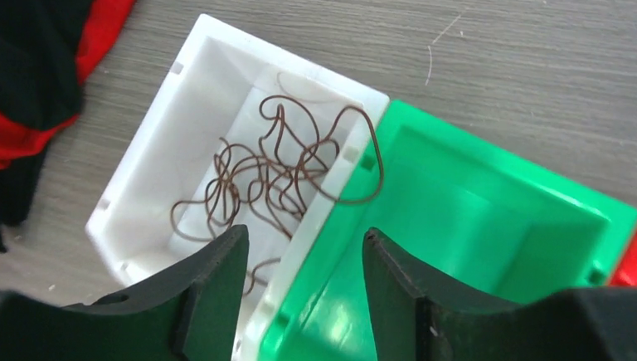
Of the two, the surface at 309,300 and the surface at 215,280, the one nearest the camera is the surface at 215,280.
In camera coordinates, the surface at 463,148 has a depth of 173mm.
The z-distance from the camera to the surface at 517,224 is 233mm.
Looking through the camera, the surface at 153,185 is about 226mm away.
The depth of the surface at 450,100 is 253mm.
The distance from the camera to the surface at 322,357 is 231mm.
